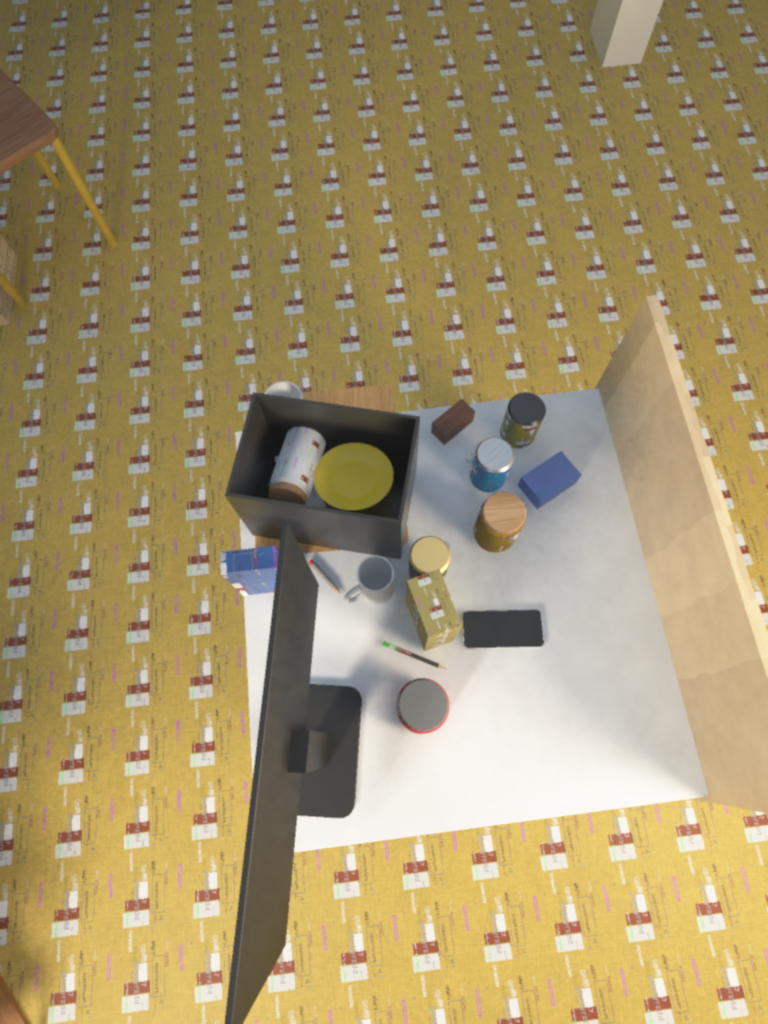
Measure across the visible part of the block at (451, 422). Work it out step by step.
Actual size ≈ 9.3 cm
Edge pixels: (435, 435), (470, 407)
Size in pixels = √((470 - 435)² + (435 - 407)²) = 45 px
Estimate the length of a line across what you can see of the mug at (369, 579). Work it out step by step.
Actual size ≈ 8.4 cm
Edge pixels: (369, 557), (369, 602)
Size in pixels = 602 - 557 = 45 px
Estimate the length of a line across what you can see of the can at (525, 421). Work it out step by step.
Actual size ≈ 7.1 cm
Edge pixels: (505, 412), (539, 427)
Size in pixels = √((539 - 505)² + (427 - 412)²) = 37 px
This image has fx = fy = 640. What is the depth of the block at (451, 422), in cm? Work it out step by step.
Distance from the camera = focal length × actual size / size in pixels = 640 × 9.3 / 45 = 132.3 cm
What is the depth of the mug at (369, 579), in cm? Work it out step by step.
Distance from the camera = focal length × actual size / size in pixels = 640 × 8.4 / 45 = 119.5 cm
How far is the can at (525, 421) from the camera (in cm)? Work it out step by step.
Distance from the camera = focal length × actual size / size in pixels = 640 × 7.1 / 37 = 122.8 cm
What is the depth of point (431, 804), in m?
1.106
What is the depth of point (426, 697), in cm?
105.1
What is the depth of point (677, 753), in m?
1.126
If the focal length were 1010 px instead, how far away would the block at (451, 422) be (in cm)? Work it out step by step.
Distance from the camera = focal length × actual size / size in pixels = 1010 × 9.3 / 45 = 208.7 cm
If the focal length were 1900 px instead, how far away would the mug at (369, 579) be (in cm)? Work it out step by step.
Distance from the camera = focal length × actual size / size in pixels = 1900 × 8.4 / 45 = 354.7 cm
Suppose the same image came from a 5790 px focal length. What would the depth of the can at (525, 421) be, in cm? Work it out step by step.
Distance from the camera = focal length × actual size / size in pixels = 5790 × 7.1 / 37 = 1111.1 cm
